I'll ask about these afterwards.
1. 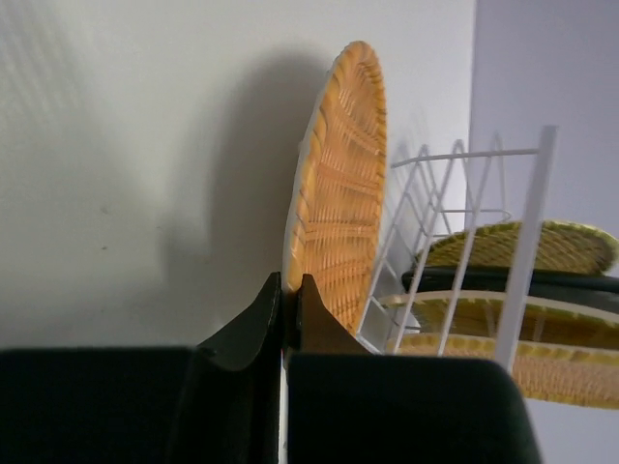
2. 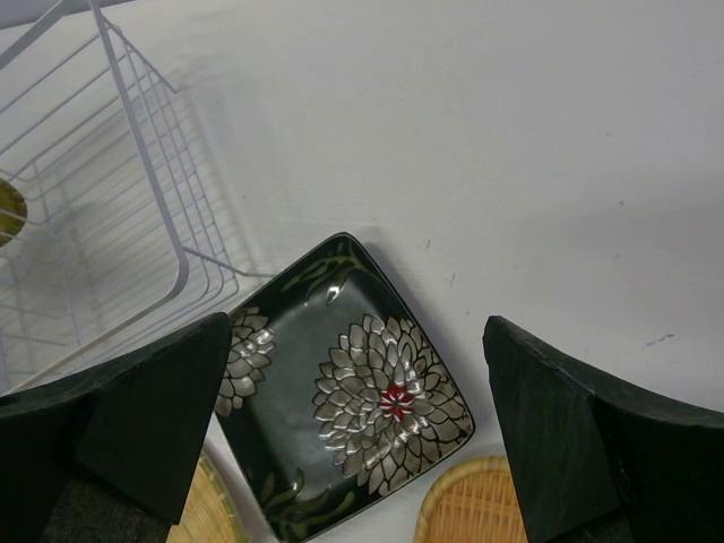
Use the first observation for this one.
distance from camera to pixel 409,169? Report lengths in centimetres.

It's 35.9cm away.

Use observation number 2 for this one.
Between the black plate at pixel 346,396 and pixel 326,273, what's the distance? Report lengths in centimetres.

My estimate is 10.2cm.

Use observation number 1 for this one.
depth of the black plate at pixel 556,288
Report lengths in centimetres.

26.3cm or so.

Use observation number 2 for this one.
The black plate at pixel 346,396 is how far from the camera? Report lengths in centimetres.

Its depth is about 36.2cm.

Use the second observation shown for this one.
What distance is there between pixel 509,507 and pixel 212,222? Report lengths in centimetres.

approx 35.9cm

